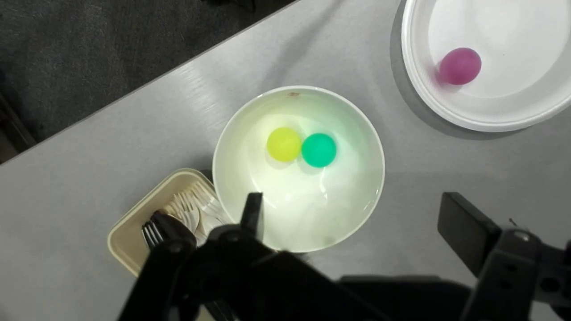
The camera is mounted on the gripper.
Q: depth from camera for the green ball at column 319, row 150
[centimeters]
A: 36.2 centimeters
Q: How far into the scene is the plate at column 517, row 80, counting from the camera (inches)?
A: 14.9 inches
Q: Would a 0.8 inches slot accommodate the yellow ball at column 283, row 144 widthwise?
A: No
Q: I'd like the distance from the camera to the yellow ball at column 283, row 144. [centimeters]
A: 36.6 centimeters
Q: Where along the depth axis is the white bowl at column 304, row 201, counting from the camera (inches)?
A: 15.8 inches
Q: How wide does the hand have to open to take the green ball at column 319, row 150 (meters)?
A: 0.039 meters
